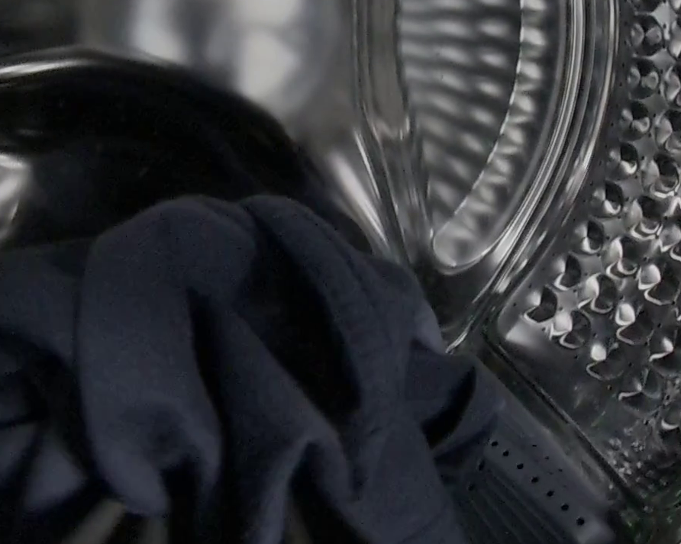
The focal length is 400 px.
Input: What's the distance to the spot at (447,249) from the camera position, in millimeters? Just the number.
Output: 261
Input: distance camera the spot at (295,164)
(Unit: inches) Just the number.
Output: 6.8
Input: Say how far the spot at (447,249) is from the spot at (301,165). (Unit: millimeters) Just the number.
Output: 126
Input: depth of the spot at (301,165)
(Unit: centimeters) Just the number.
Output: 17.4
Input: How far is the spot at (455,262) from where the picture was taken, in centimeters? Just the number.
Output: 26.6
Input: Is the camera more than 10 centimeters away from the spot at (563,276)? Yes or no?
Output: yes
